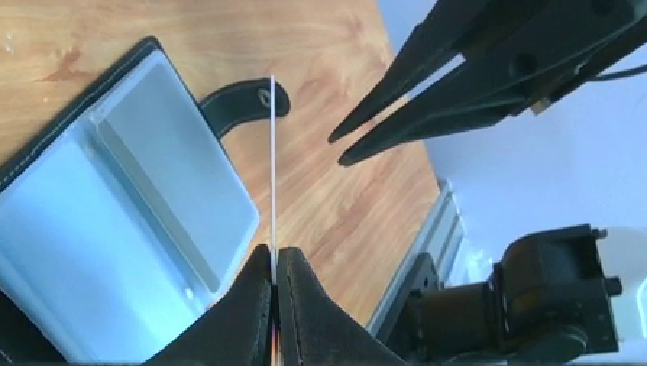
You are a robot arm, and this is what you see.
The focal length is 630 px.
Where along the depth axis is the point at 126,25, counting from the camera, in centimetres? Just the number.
26.9
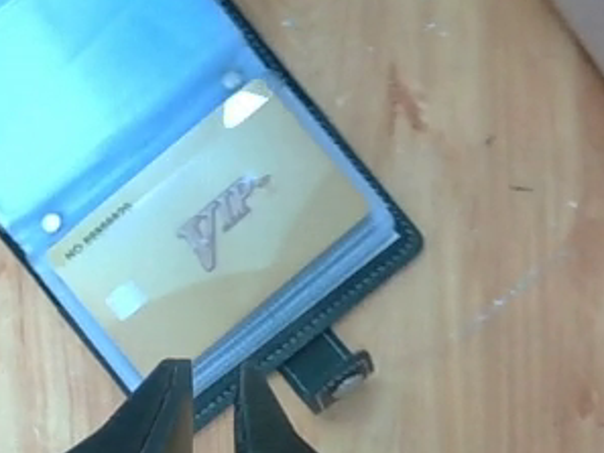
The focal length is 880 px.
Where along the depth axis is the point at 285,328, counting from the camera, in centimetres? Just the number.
26.7
